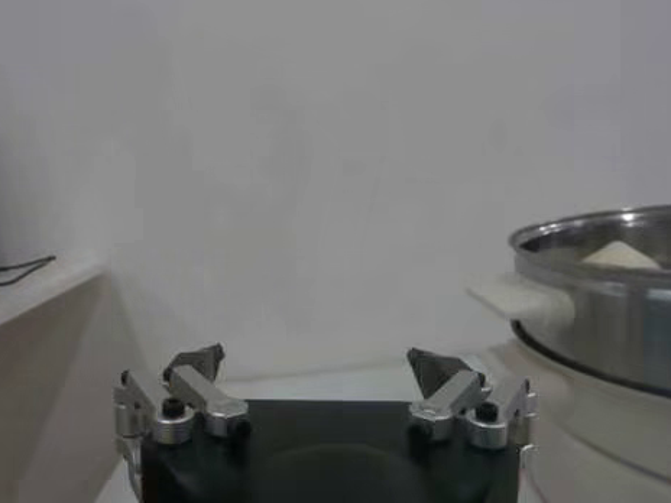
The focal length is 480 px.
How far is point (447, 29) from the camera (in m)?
0.642
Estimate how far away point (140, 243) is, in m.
0.693
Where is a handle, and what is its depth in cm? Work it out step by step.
Location: (522, 301)
Opposite edges: (479, 285), (573, 320)
Size in the image = sqrt((573 - 479)^2 + (320 - 285)^2) = 100 px
Real size: about 7.4 cm
Depth = focal length * real size / size in the image = 480 * 7.4 / 100 = 35.5 cm
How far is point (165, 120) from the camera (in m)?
0.669
